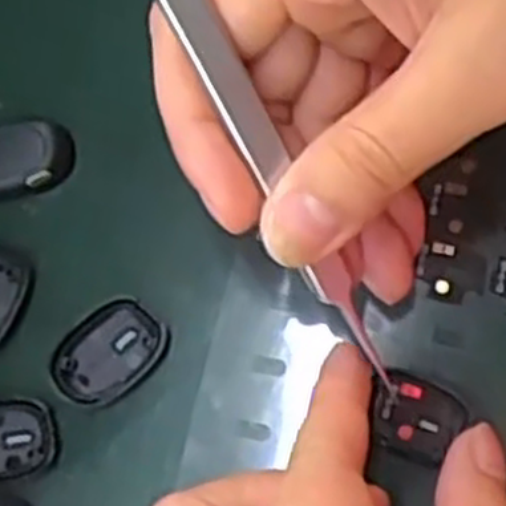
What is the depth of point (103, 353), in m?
0.252
